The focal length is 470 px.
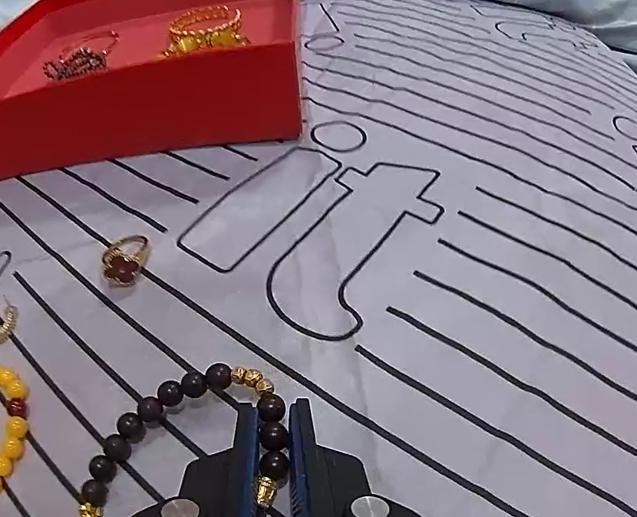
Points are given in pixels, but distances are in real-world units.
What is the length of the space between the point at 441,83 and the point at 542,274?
5.53 inches

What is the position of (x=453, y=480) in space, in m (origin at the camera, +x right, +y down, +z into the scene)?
(0.039, 0.061, 0.119)

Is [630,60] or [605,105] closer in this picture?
[605,105]

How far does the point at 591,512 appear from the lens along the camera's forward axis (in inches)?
4.24

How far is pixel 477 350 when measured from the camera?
14.6cm

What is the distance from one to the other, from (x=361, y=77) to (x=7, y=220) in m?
0.208

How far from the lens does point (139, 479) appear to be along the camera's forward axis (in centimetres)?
12.3

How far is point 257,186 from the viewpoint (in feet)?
0.662

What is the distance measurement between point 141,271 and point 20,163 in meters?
0.116

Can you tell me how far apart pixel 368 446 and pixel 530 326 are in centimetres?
7.0

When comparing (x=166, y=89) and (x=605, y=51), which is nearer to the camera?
(x=166, y=89)

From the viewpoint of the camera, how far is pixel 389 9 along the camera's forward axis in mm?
341

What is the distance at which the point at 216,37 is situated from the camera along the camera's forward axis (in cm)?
30.6

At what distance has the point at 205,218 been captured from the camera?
19.1cm

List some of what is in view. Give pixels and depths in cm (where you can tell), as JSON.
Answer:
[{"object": "dark brown bead bracelet", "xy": [150, 408]}, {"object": "lilac striped bedspread", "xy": [542, 324], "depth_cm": 15.1}]

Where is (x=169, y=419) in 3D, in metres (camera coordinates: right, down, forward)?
(-0.046, 0.049, 0.136)

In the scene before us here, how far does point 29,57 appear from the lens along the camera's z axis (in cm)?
33.6

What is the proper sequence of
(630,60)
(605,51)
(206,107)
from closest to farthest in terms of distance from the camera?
(206,107)
(605,51)
(630,60)
